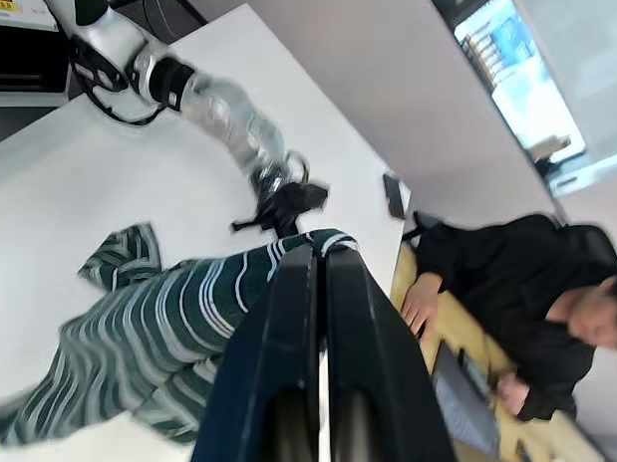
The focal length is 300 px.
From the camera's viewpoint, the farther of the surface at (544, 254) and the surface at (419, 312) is the surface at (544, 254).
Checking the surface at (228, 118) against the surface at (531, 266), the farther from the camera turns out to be the surface at (531, 266).
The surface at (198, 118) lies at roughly 15.3 inches from the camera.
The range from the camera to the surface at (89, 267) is 14.6 inches.
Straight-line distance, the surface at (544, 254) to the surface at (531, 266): 2.0 inches.
